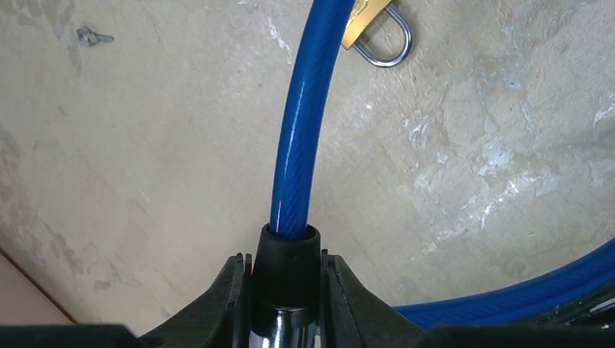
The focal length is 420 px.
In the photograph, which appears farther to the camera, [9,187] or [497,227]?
[9,187]

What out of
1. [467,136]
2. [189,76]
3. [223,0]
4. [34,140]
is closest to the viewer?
[467,136]

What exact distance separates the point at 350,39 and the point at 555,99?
11.2 centimetres

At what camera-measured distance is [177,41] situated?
297 mm

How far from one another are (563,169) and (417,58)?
0.10 m

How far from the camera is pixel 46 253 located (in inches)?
19.92

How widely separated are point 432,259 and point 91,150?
314 millimetres

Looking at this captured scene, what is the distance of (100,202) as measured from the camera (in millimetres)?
415

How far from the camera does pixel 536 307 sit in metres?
0.16

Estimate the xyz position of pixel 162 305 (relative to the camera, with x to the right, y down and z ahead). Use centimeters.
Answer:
(-16.0, 14.5, 45.1)

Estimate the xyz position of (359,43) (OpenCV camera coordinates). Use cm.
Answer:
(2.9, -7.4, 24.2)

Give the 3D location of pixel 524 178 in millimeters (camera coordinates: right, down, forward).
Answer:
(124, 3, 243)

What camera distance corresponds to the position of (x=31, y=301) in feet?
1.74

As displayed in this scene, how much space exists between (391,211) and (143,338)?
231 mm

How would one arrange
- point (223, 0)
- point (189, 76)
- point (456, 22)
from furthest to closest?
1. point (189, 76)
2. point (223, 0)
3. point (456, 22)

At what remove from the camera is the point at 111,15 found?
1.018ft

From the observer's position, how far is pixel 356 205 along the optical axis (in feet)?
0.97

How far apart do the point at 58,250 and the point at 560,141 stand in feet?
1.71

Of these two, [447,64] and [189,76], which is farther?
[189,76]

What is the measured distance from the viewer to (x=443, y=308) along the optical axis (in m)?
0.15

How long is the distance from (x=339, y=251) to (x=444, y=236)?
0.08 m

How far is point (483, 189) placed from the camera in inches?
10.03

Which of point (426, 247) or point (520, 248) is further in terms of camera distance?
point (426, 247)
